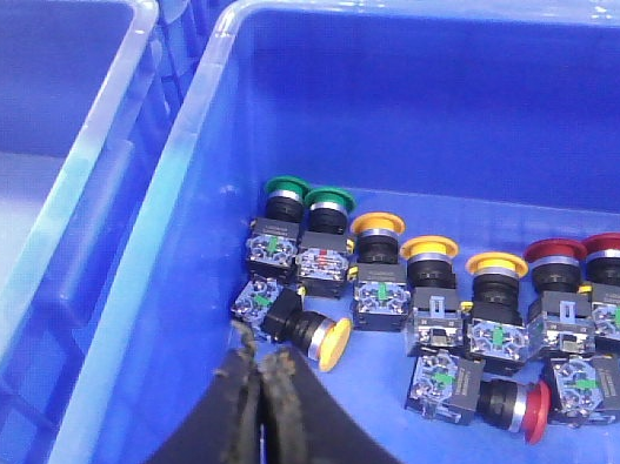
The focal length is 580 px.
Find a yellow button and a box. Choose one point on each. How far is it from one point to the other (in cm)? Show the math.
Yellow button: at (334, 343), depth ≈ 36.6 cm
Box: at (473, 120), depth ≈ 38.6 cm
Offset across the image ≈ 17.4 cm
Depth offset = 38.6 - 36.6 = 2.0 cm
Distance = sqrt(offset across the image^2 + depth offset^2) = sqrt(17.4^2 + 2.0^2) = 17.5 cm
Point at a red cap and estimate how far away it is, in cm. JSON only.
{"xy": [548, 247], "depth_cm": 38.6}
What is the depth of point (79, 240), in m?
0.284
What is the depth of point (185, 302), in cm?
29.9
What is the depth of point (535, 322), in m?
0.372
